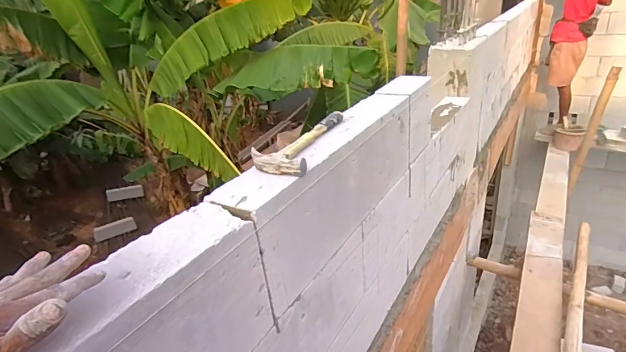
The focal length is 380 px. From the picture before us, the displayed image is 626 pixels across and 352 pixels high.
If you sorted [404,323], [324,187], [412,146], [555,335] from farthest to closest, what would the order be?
1. [555,335]
2. [404,323]
3. [412,146]
4. [324,187]

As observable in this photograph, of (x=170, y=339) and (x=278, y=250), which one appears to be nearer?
(x=170, y=339)

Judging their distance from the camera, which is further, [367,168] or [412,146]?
[412,146]

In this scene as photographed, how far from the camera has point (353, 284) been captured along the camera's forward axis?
82.2 centimetres

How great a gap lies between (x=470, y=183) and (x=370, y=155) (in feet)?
4.536

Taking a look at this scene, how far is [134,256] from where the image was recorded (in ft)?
1.466

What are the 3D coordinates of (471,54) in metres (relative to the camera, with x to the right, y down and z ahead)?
(0.674, -0.516, 1.587)

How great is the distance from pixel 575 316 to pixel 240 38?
260.9cm

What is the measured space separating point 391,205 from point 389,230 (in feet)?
0.225

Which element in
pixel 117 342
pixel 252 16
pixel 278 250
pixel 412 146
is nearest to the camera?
pixel 117 342

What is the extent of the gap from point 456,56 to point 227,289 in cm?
148.3

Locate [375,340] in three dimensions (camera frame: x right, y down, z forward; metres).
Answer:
(0.173, 0.453, 1.029)

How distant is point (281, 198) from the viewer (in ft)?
1.810

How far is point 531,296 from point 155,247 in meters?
1.996

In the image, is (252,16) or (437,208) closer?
(437,208)

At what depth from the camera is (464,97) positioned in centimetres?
158.8

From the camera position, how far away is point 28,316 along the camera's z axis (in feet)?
0.974

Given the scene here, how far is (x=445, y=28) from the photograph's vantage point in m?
1.739

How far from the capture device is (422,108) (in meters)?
1.048

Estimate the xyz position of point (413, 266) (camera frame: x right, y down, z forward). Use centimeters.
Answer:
(34.4, 30.9, 127.3)

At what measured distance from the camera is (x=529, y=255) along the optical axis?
2.155 metres

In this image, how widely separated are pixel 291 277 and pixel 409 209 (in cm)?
58.5

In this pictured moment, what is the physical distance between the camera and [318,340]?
2.410 ft
